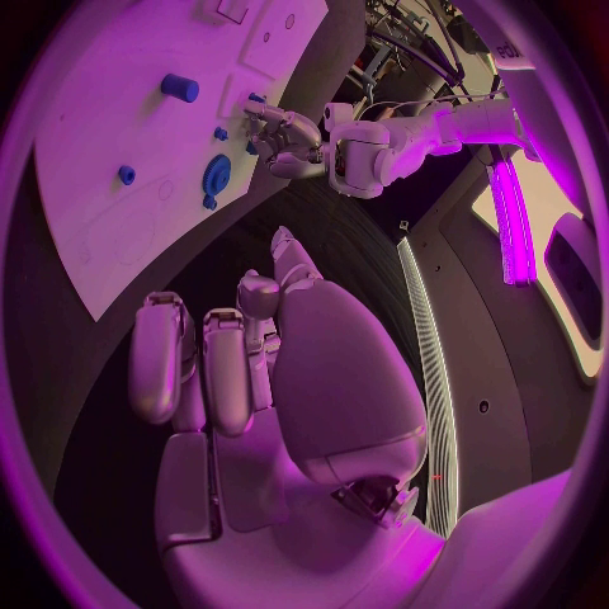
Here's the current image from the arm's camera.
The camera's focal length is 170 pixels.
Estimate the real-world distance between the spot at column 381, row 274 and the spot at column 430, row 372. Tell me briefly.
About 96 centimetres.
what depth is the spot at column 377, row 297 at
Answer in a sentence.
Its depth is about 147 centimetres.
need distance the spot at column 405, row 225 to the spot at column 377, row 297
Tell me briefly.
Best guess: 202 centimetres.
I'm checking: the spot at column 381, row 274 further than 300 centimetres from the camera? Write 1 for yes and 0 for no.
0
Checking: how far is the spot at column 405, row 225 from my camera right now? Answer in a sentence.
Its depth is about 264 centimetres.
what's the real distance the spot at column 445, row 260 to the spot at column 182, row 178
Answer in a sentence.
The distance is about 251 centimetres.
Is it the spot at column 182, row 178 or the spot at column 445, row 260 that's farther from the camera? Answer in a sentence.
The spot at column 445, row 260 lies farther out.
